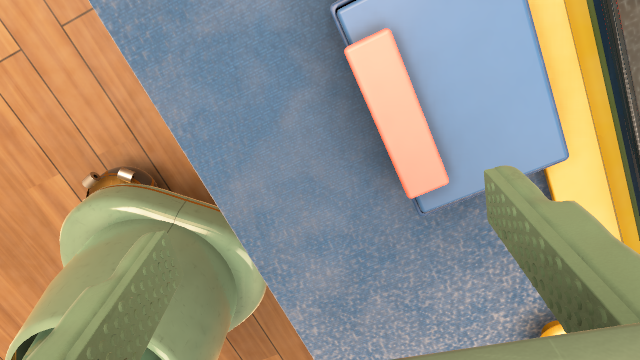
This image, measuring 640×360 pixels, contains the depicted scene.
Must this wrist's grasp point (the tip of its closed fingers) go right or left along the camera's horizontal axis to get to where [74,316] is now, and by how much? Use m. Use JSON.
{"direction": "left", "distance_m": 0.067}

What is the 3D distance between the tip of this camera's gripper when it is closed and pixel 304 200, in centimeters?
21.7

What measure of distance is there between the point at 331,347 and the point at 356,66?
11.50 inches

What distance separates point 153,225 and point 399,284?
636mm

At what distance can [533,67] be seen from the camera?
0.878ft

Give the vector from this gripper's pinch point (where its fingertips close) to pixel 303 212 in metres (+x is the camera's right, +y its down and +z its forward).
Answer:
(-0.016, 0.012, 0.221)

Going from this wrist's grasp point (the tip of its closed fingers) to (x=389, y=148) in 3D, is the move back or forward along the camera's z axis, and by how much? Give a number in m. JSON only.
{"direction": "forward", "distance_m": 0.128}

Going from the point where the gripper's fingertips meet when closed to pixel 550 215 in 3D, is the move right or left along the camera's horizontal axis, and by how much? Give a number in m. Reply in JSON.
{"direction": "right", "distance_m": 0.056}

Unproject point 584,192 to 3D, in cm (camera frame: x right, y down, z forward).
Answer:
(21.4, 1.0, 34.9)

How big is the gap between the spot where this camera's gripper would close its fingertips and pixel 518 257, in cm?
6.2

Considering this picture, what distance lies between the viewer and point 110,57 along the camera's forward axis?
1029 mm

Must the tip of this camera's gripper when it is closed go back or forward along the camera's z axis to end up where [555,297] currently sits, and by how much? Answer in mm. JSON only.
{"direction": "back", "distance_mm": 52}

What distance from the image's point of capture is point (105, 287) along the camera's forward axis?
123 millimetres

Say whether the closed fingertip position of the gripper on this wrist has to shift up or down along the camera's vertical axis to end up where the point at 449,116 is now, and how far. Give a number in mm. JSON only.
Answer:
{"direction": "up", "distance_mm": 57}

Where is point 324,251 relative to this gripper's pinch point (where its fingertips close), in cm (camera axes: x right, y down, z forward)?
(0.2, 4.8, 23.6)

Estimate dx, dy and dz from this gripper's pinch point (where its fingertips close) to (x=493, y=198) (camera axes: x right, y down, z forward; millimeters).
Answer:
(53, -10, -16)

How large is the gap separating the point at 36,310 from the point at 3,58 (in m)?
0.666

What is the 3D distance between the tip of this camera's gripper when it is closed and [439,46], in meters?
0.166

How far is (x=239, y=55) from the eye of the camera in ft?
1.058

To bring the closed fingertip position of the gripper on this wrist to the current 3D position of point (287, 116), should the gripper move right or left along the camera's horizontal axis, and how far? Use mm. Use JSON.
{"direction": "left", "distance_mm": 27}
